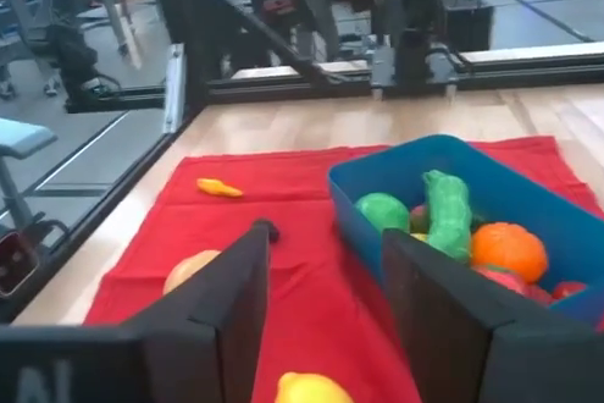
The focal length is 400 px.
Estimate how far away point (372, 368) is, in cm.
25.1
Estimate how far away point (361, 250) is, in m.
0.31
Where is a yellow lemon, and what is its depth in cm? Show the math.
Pixel: (305, 388)
Edge pixels: (278, 389), (343, 389)
Span in pixels = 343 - 278 = 65 px
True span ≈ 3.6 cm
Depth = focal length × true span / span in pixels = 400 × 3.6 / 65 = 22.2 cm
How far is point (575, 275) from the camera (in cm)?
26.7
